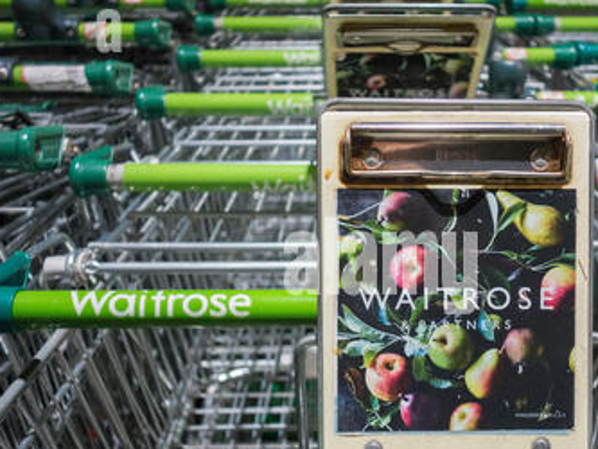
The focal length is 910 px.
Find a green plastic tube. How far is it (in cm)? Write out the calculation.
Location: (164, 308)
Endpoints: (13, 311), (315, 308)
Span in the image = sqrt((315 - 13)**2 + (311 - 308)**2) = 302 px
Actual span ~ 19.5 cm
Distance = focal length * actual span / span in the image = 910 * 19.5 / 302 = 58.8 cm
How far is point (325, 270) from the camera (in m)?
0.542
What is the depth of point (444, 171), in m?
0.532
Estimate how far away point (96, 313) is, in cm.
58.5
